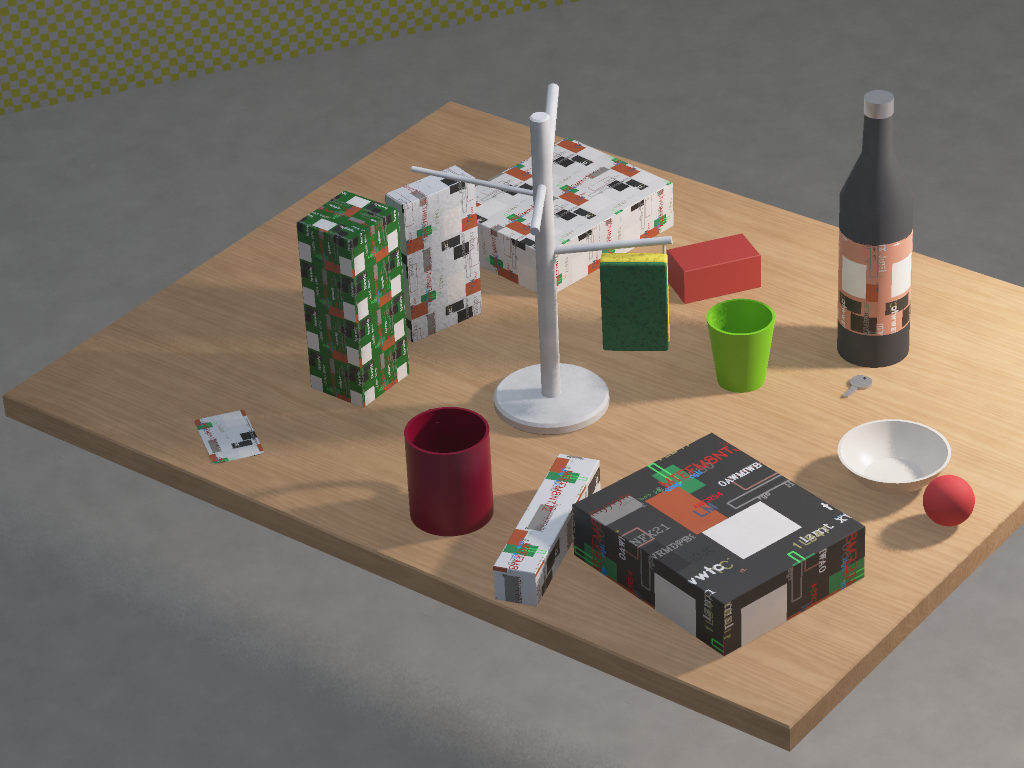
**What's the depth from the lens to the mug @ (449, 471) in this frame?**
3.14 m or so.

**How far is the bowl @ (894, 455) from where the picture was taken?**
Roughly 3.26 m from the viewpoint.

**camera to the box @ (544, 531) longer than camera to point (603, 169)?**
no

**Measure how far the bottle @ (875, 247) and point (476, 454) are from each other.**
Best guess: 0.49 m.

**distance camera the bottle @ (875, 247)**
3.32 m, roughly.

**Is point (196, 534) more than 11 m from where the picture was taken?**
no

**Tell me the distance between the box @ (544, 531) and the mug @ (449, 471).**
Approximately 0.11 m.

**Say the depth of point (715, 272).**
Point (715, 272) sits about 3.51 m away.

